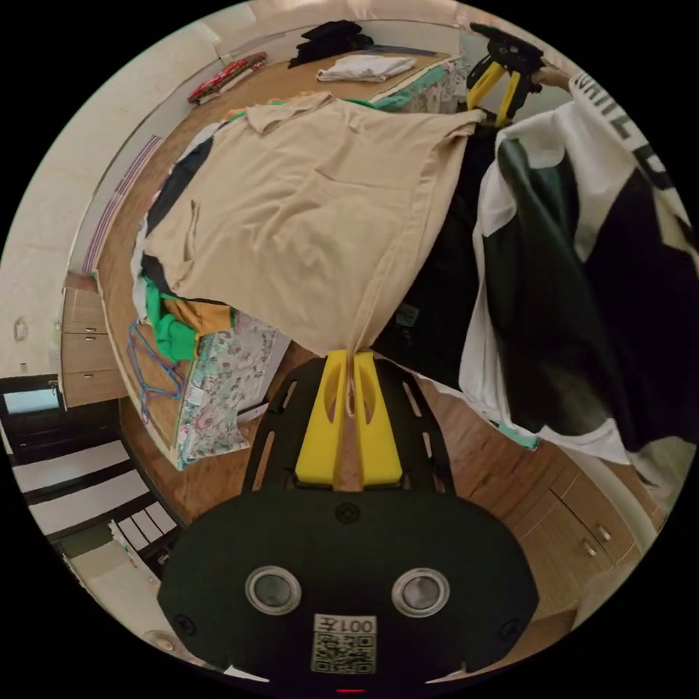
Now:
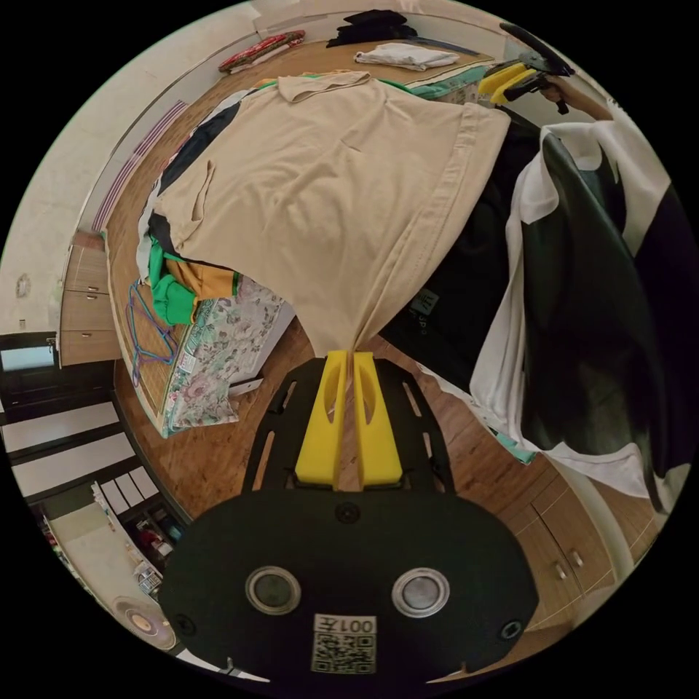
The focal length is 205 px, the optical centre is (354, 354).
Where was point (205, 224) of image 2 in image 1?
[197, 264]
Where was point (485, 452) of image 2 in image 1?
[496, 446]
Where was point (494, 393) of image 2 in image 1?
[482, 389]
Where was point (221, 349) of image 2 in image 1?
[226, 379]
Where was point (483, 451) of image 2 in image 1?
[494, 445]
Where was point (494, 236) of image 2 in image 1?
[462, 246]
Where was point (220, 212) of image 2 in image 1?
[210, 253]
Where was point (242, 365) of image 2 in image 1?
[248, 392]
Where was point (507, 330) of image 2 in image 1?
[483, 333]
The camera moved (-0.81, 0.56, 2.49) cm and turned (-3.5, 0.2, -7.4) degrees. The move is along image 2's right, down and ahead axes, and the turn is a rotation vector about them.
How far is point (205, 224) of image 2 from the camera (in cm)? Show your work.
Same point in image 1: (197, 264)
Lens distortion: too large to triangulate
Estimated depth ≈ 25.5 cm
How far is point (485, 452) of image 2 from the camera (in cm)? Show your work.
Same point in image 1: (496, 446)
Lens distortion: too large to triangulate
Estimated depth ≈ 97.1 cm
